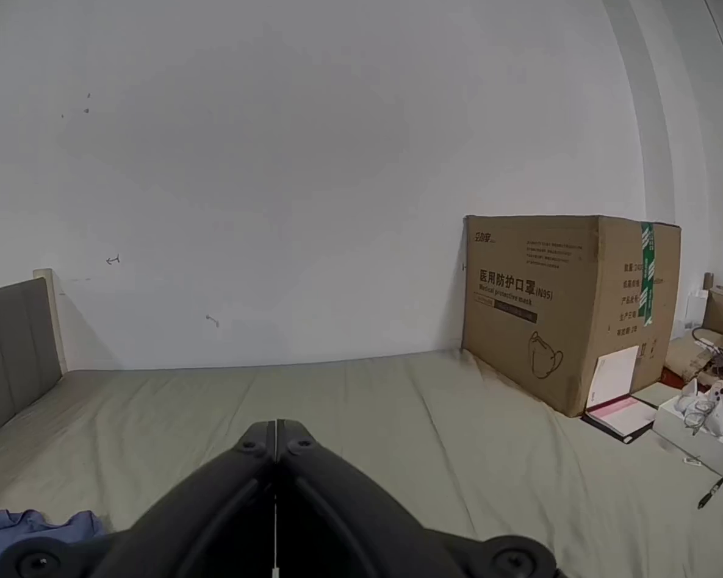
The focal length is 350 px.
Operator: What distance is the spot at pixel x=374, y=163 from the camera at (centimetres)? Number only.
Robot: 115.0
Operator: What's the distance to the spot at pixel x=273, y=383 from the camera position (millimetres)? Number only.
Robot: 997
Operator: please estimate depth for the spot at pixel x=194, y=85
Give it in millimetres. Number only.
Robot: 921
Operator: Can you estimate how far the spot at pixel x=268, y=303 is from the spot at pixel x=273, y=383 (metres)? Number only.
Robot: 0.271
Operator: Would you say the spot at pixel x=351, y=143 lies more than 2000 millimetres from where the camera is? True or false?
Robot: false
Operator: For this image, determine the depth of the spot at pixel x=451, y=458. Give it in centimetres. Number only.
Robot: 65.8
